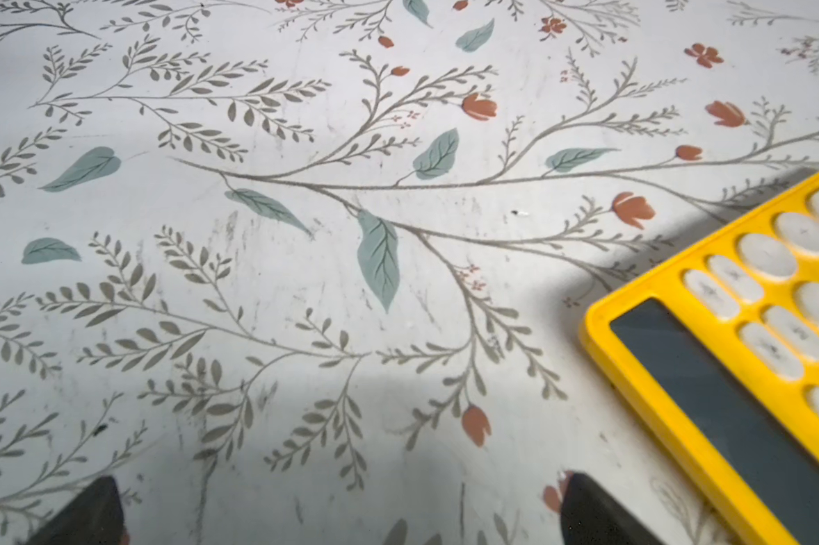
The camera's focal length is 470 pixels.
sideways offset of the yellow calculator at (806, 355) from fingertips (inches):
right 5.1
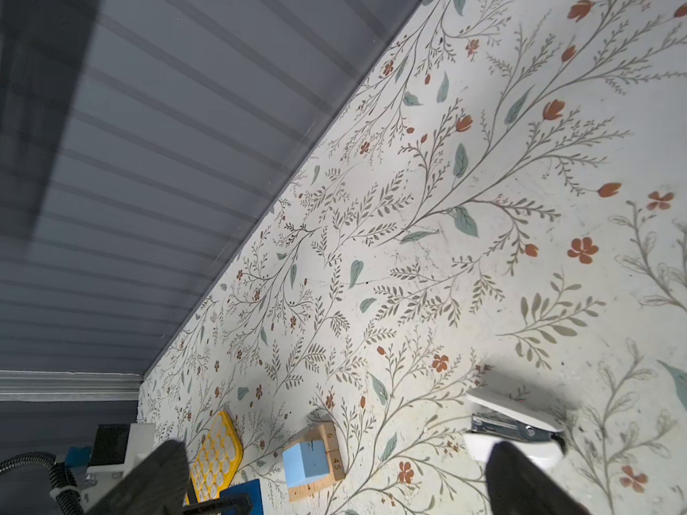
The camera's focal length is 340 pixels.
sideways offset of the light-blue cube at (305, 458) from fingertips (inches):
left 1.1
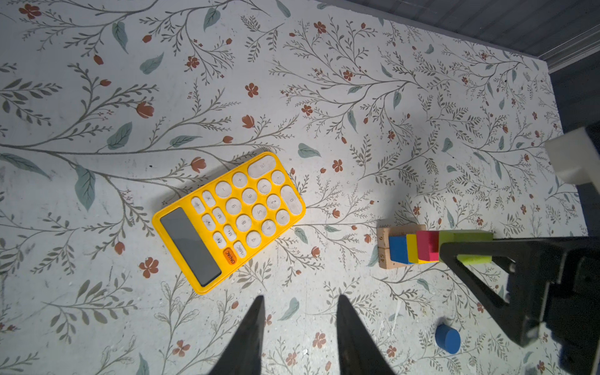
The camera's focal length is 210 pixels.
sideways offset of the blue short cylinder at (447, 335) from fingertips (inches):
right 8.0
